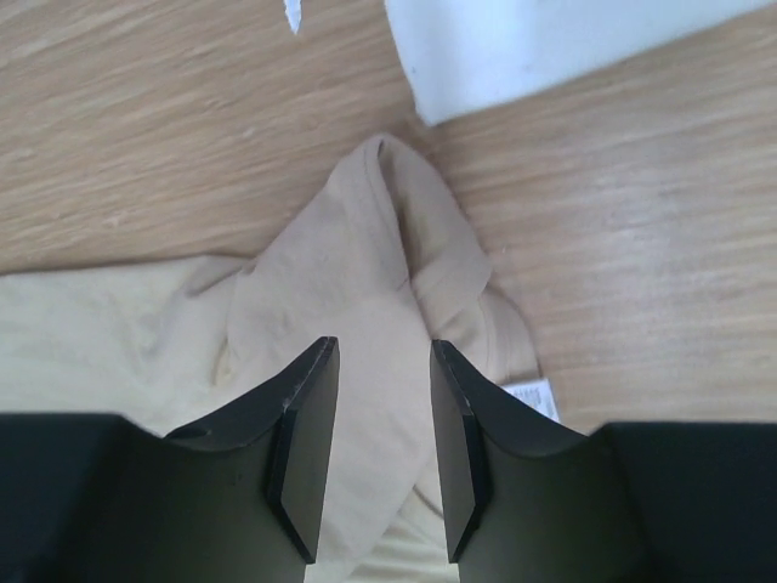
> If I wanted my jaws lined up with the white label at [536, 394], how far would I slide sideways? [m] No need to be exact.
Right 0.07m
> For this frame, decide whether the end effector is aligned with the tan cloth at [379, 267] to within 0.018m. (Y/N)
N
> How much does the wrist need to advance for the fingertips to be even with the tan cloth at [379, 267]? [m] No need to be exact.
0.06m
